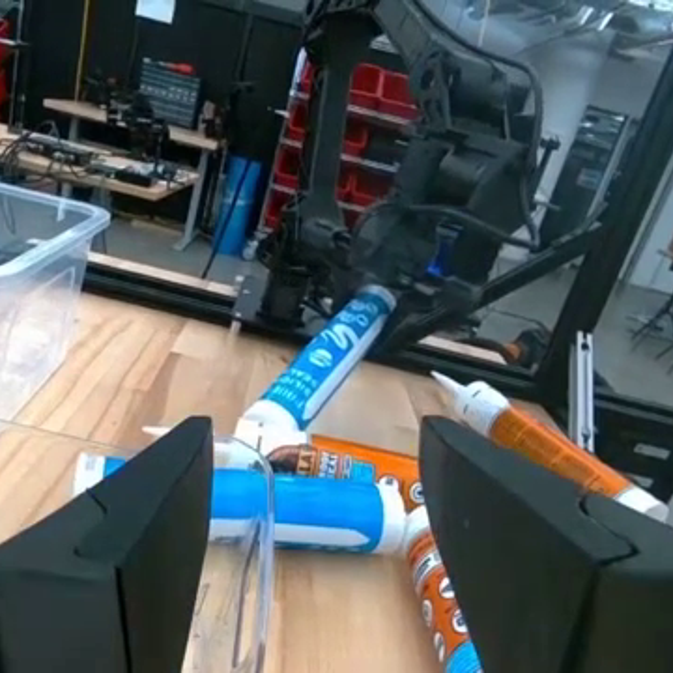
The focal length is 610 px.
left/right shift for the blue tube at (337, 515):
37 millimetres right
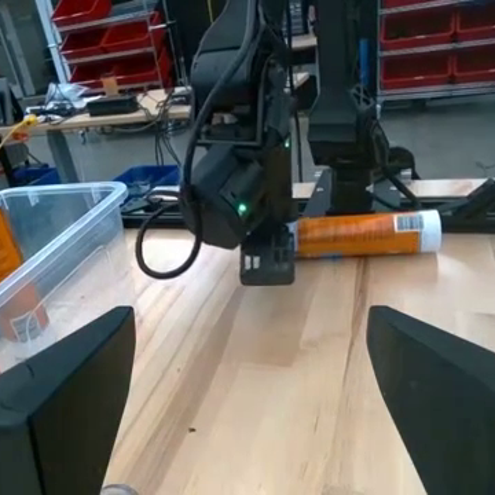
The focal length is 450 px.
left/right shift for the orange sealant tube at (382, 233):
182 millimetres right
